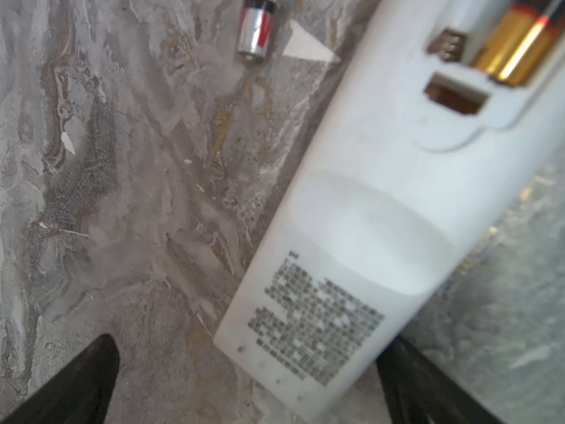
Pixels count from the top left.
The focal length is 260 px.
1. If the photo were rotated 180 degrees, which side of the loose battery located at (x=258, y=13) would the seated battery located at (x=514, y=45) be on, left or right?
Left.
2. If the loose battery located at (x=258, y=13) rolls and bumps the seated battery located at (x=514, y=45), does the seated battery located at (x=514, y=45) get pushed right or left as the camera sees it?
Right.
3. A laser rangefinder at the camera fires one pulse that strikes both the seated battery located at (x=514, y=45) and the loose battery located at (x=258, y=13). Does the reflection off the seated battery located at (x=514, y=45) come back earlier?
Yes.
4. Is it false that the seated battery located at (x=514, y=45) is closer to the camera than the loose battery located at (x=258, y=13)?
No.
